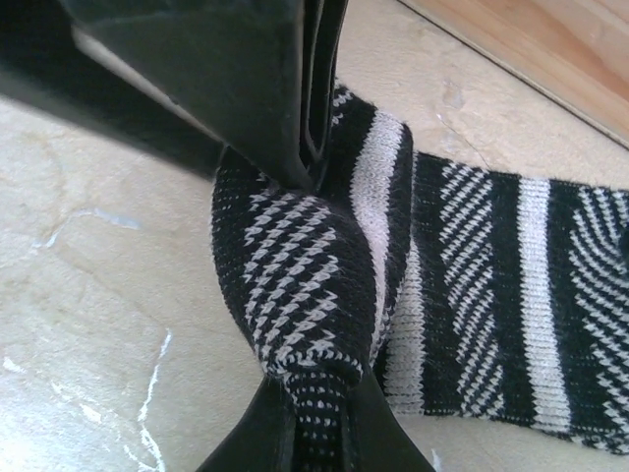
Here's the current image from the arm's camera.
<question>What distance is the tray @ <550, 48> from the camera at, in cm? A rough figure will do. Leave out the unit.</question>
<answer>15</answer>
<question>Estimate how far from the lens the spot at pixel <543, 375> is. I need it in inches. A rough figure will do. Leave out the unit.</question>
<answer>4</answer>
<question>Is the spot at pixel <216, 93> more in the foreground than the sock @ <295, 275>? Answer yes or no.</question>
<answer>Yes.</answer>
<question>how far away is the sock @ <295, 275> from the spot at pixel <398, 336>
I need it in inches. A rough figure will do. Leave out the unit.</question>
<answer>2</answer>
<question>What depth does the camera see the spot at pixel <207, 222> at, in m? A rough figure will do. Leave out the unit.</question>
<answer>0.12</answer>
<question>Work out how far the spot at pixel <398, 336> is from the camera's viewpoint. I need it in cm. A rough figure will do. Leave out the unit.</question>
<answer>10</answer>
